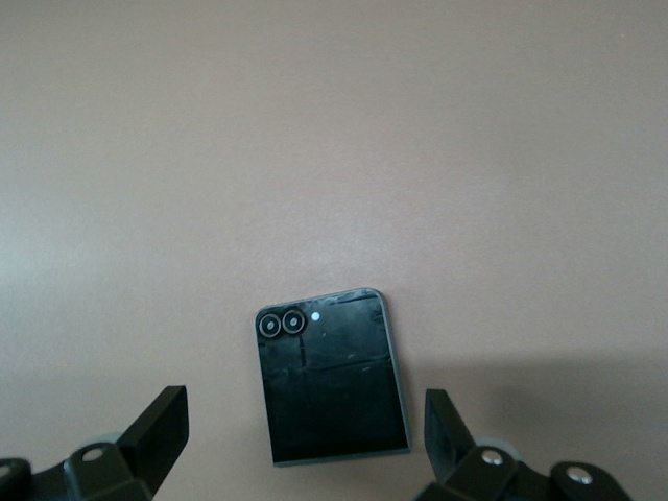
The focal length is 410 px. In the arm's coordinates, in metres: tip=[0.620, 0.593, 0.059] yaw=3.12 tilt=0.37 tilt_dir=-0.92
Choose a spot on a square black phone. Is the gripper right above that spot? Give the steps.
Square black phone: pixel (328, 362)
Going straight down, the gripper lands at: (338, 381)
Offset right in the picture ≈ -0.005 m
Offset up in the picture ≈ 0.010 m
Picture right, in the arm's axes = (cos(yaw), sin(yaw)) = (cos(3.12), sin(3.12)) = (-1.000, 0.022)
Picture up, in the arm's axes = (-sin(yaw), cos(yaw)) = (-0.022, -1.000)
Move = offset right × picture right + offset up × picture up = -0.005 × (-1.000, 0.022) + 0.010 × (-0.022, -1.000) = (0.005, -0.010) m
Goal = tip + move = (0.620, 0.593) + (0.005, -0.010) = (0.625, 0.583) m
Length of the move = √(0.005² + (-0.010)²) = 0.011 m
Lined up (within 0.02 m)? 0.011 < 0.02, so yes
